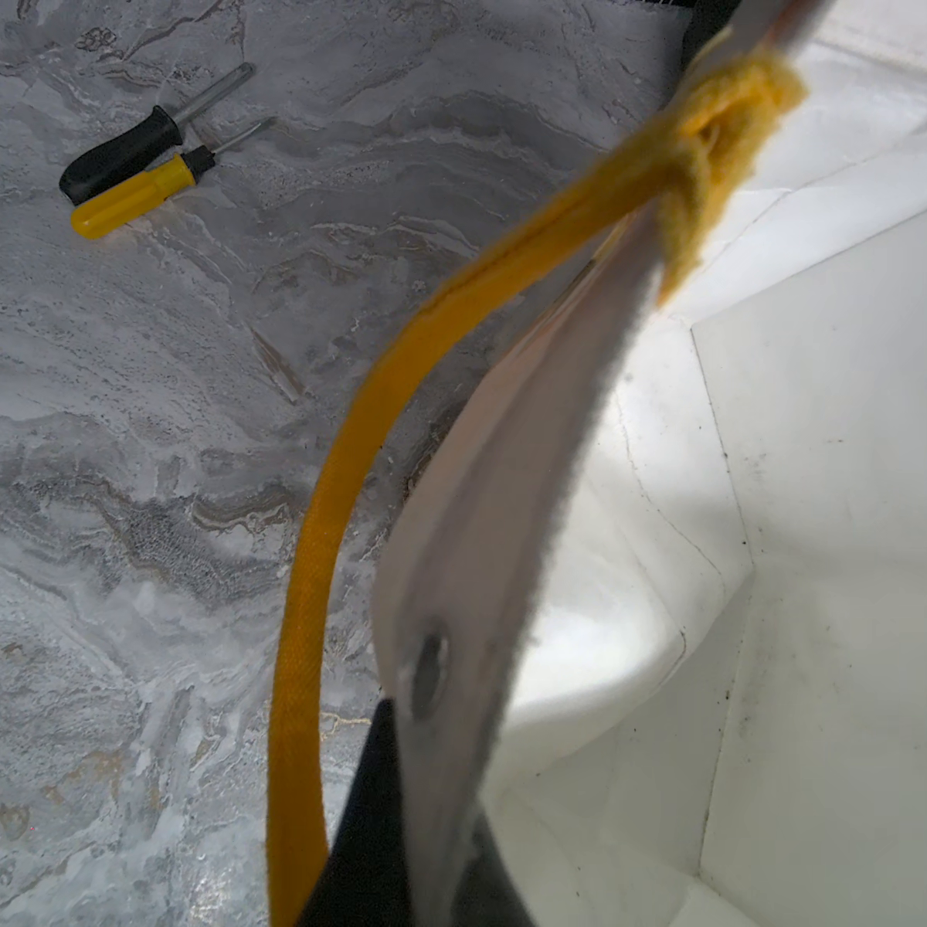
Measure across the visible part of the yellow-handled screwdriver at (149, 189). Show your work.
True size ≈ 12.8 cm
Endpoints: (74, 228), (260, 132)
Size in pixels = √((260 - 74)² + (228 - 132)²) = 209 px
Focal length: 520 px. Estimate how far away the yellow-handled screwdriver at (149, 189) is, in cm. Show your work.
Distance from the camera = focal length · true size / size in pixels = 520 · 12.8 / 209 = 31.8 cm
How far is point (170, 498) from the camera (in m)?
0.292
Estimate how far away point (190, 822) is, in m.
0.264
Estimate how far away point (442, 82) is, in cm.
36.9
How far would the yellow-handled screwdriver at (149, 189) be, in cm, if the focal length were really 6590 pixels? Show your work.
Distance from the camera = focal length · true size / size in pixels = 6590 · 12.8 / 209 = 403.6 cm
